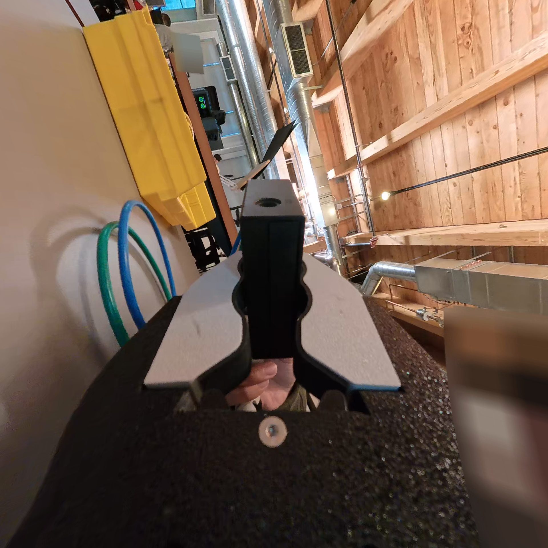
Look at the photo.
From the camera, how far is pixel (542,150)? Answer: about 1.80 meters
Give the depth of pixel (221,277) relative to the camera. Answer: about 0.10 meters
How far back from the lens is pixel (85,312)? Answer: about 0.14 meters
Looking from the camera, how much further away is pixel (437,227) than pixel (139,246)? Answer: about 2.59 meters
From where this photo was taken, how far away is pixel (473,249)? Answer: about 2.54 meters
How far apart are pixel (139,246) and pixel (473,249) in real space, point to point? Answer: about 3.29 meters
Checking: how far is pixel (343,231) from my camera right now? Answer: about 4.62 meters
